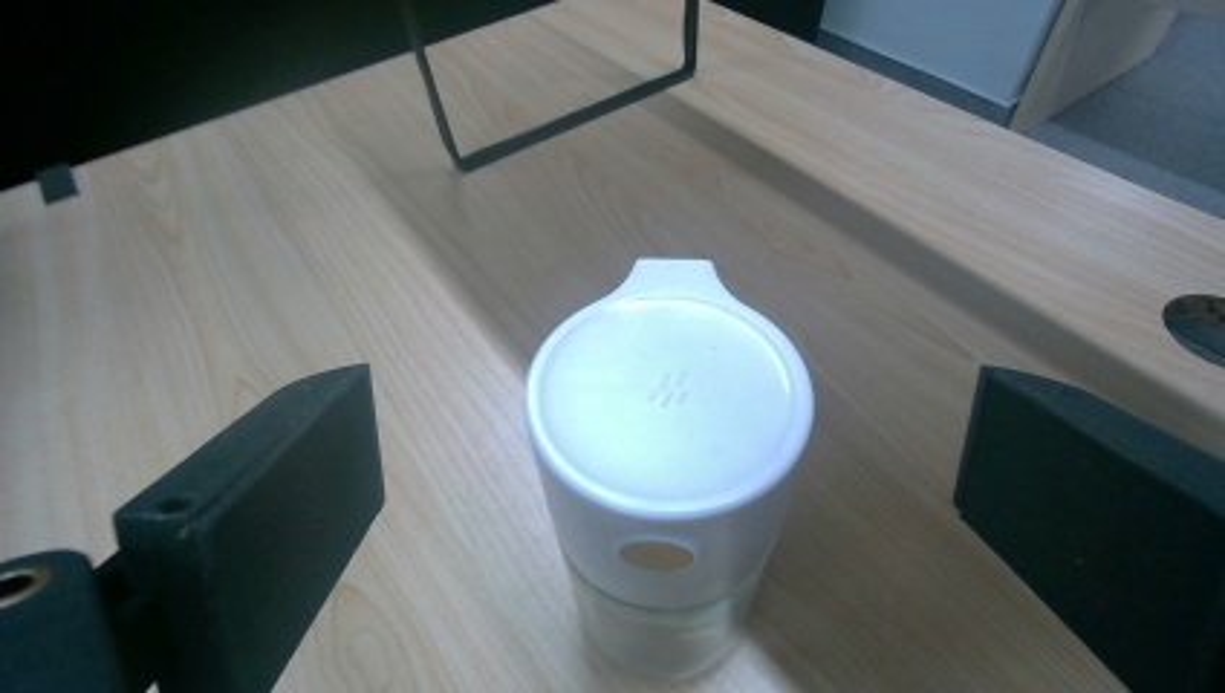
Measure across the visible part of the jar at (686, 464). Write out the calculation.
Physical size ≈ 7.8 cm
Opposite edges: (548, 497), (809, 435)
Apparent size = √((809 - 548)² + (497 - 435)²) = 268 px
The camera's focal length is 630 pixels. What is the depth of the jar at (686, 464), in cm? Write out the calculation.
Distance = focal length × physical size / apparent size = 630 × 7.8 / 268 = 18.3 cm
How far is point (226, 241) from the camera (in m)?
0.500
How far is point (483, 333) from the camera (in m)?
0.417
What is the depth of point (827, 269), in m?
0.440
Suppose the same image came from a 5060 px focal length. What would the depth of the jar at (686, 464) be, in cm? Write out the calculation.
Distance = focal length × physical size / apparent size = 5060 × 7.8 / 268 = 147.3 cm
